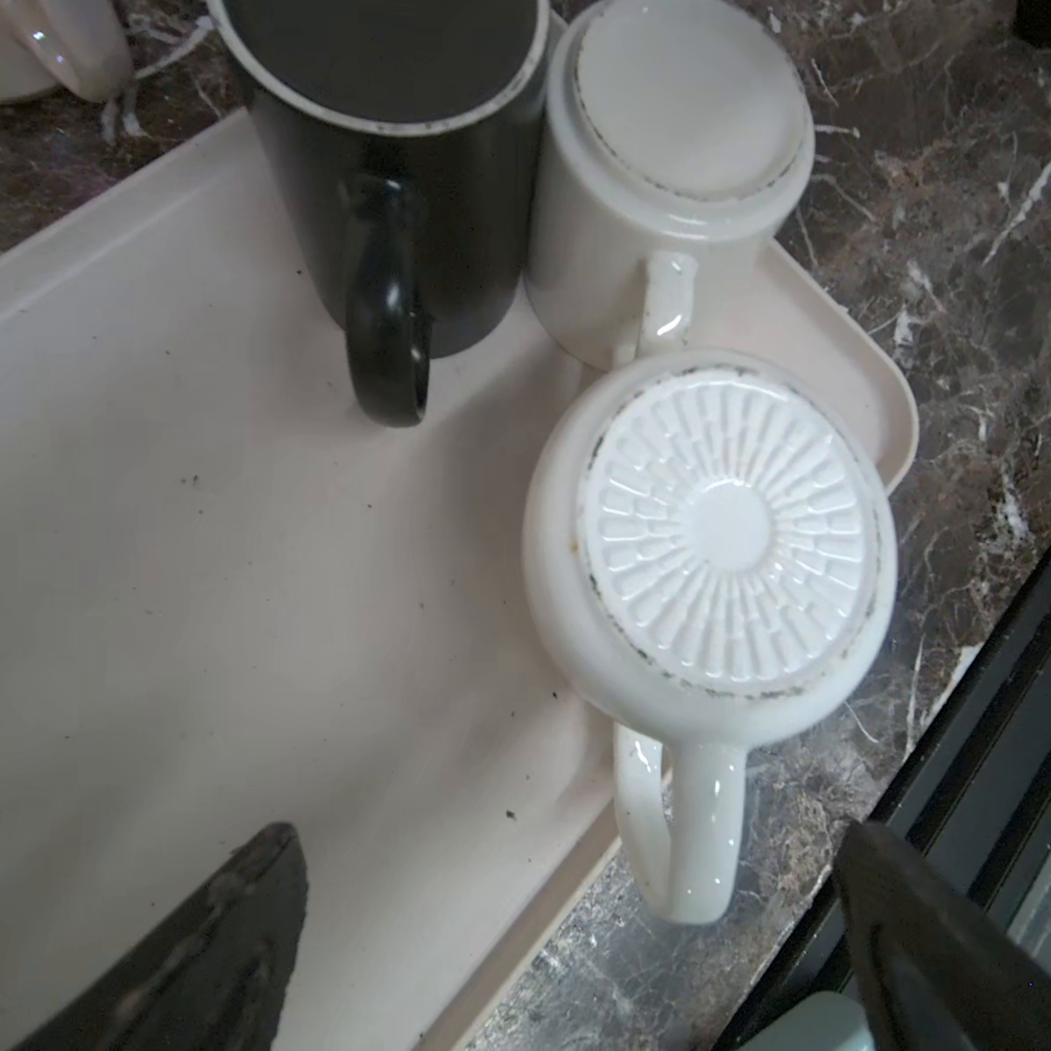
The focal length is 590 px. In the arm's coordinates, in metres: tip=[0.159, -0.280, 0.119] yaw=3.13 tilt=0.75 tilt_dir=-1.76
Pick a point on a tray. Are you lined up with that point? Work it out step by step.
Tray: at (136, 607)
Where the gripper would land, going straight down: (517, 781)
Gap right in the image ≈ -0.124 m
Gap up in the image ≈ 0.053 m
Image right, in the arm's axes = (cos(yaw), sin(yaw)) = (cos(3.13), sin(3.13)) = (-1.000, 0.012)
Image up, in the arm's axes = (-sin(yaw), cos(yaw)) = (-0.012, -1.000)
Move = gap right × image right + gap up × image up = -0.124 × (-1.000, 0.012) + 0.053 × (-0.012, -1.000) = (0.123, -0.054) m
Goal = tip + move = (0.159, -0.280) + (0.123, -0.054) = (0.282, -0.334) m
Distance to move = √(0.123² + (-0.054)²) = 0.134 m
Lined up (within 0.02 m)? 0.134 ≥ 0.02, so no
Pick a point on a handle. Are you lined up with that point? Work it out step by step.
Handle: at (684, 851)
Where the gripper would land, going straight down: (517, 781)
Gap right in the image ≈ 0.030 m
Gap up in the image ≈ -0.006 m
Image right, in the arm's axes = (cos(yaw), sin(yaw)) = (cos(3.13), sin(3.13)) = (-1.000, 0.012)
Image up, in the arm's axes = (-sin(yaw), cos(yaw)) = (-0.012, -1.000)
Move = gap right × image right + gap up × image up = 0.030 × (-1.000, 0.012) + (-0.006) × (-0.012, -1.000) = (-0.030, 0.006) m
Goal = tip + move = (0.159, -0.280) + (-0.030, 0.006) = (0.129, -0.274) m
Distance to move = √((-0.030)² + 0.006²) = 0.031 m
Lined up (within 0.02 m)? 0.031 ≥ 0.02, so no
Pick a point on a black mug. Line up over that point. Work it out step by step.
Black mug: at (392, 89)
Where the gripper would land, going straight down: (517, 781)
Gap right in the image ≈ -0.040 m
Gap up in the image ≈ 0.151 m
Image right, in the arm's axes = (cos(yaw), sin(yaw)) = (cos(3.13), sin(3.13)) = (-1.000, 0.012)
Image up, in the arm's axes = (-sin(yaw), cos(yaw)) = (-0.012, -1.000)
Move = gap right × image right + gap up × image up = -0.040 × (-1.000, 0.012) + 0.151 × (-0.012, -1.000) = (0.038, -0.151) m
Goal = tip + move = (0.159, -0.280) + (0.038, -0.151) = (0.197, -0.431) m
Distance to move = √(0.038² + (-0.151)²) = 0.156 m
Lined up before moving (within 0.02 m)? 0.156 ≥ 0.02, so no
